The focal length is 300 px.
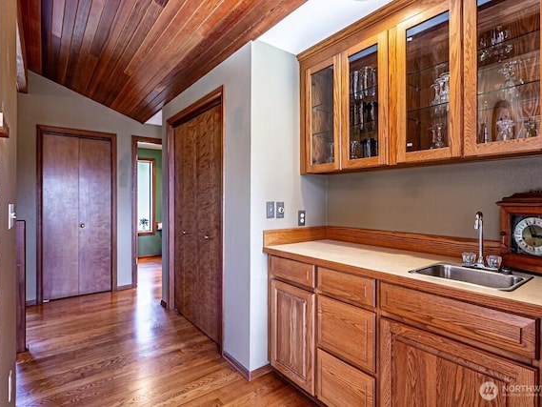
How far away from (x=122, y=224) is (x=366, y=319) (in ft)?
12.0

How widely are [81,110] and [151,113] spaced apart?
0.91m

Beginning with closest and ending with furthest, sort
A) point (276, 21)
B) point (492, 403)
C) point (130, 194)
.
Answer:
point (492, 403), point (276, 21), point (130, 194)

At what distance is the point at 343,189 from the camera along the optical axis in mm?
2417

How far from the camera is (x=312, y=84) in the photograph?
224 cm

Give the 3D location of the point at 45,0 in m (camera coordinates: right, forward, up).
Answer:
(-1.63, 2.15, 1.47)

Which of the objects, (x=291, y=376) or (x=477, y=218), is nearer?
(x=477, y=218)

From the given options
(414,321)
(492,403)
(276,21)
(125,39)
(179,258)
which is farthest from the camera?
(179,258)

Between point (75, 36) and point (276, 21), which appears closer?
point (276, 21)

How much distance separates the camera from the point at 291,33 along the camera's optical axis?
6.66 feet

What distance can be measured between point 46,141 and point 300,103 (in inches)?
127

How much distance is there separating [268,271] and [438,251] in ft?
3.65

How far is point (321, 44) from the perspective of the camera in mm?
2106

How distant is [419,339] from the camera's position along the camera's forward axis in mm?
1292

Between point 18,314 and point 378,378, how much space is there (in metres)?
2.73

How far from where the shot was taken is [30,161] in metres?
3.47

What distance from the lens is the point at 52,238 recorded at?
3660mm

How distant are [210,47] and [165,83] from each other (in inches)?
33.8

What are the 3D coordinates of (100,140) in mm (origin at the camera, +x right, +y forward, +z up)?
(-2285, 3985, 842)

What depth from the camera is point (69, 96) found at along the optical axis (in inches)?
147

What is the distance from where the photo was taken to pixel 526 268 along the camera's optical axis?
1.42 meters

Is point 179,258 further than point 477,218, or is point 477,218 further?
point 179,258

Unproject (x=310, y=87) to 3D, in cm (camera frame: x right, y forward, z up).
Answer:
(29, 225, 87)
